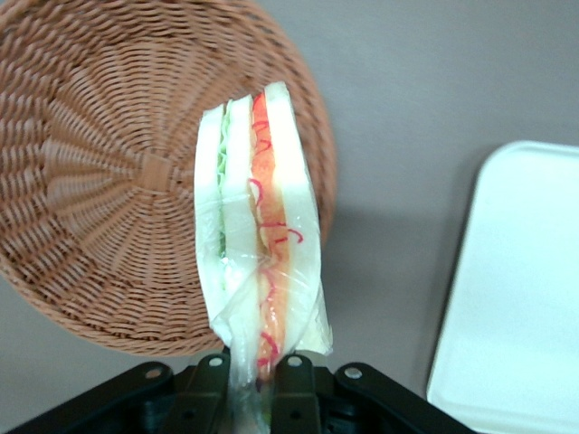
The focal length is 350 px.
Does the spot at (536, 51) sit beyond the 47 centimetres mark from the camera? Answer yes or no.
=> No
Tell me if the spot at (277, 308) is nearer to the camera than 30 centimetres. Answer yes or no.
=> Yes
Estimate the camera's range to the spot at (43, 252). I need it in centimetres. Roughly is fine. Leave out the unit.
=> 31
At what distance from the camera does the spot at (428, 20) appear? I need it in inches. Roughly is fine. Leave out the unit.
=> 11
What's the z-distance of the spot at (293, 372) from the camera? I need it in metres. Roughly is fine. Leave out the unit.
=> 0.11
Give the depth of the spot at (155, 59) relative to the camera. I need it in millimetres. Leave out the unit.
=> 281
